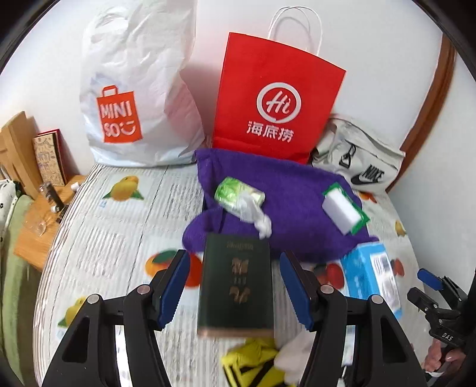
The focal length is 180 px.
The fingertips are 13 cm off the table.
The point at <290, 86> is 19 cm above the table.
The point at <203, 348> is 0 cm above the table.
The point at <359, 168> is 8 cm above the table.
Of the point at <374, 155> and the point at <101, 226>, the point at <101, 226> is lower.
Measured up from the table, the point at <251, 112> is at 12 cm.
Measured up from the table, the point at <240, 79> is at 18 cm.
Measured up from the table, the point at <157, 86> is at 18 cm.
